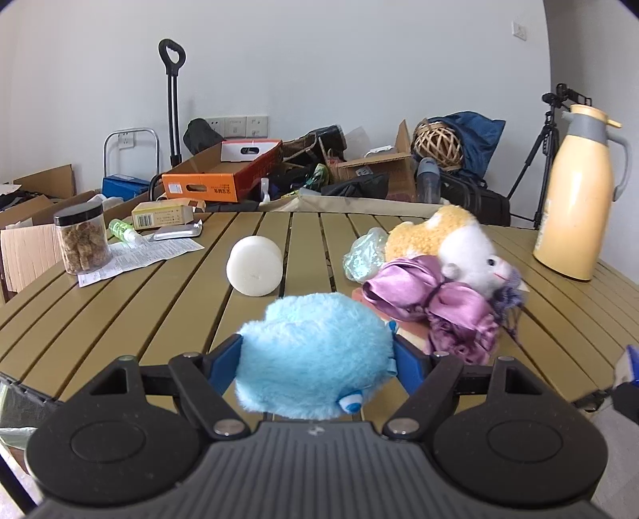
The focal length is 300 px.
[request] Tell me the distance from the viewpoint to the point at column 523, row 142.
[A] 1068.0 cm
[B] 234.6 cm
[C] 500.6 cm
[D] 110.0 cm
[reply] D
[request] Tell me the distance from the viewpoint to the point at column 354, row 150.
[A] 101.1 cm
[B] 55.4 cm
[reply] A
[request] Tell me the distance from the viewpoint to the point at column 238, row 150.
[A] 93.2 cm
[B] 45.3 cm
[C] 22.0 cm
[reply] A
[request] Tell me the distance from the viewpoint to the point at column 451, row 243.
[A] 11.0 cm
[B] 23.6 cm
[reply] B
[request] Tell me the distance from the viewpoint to the point at column 228, row 319.
[A] 40.2 cm
[B] 28.1 cm
[reply] B
[request] Tell me the distance from the viewpoint to the point at column 339, row 344.
[A] 6.2 cm
[B] 12.7 cm
[reply] B
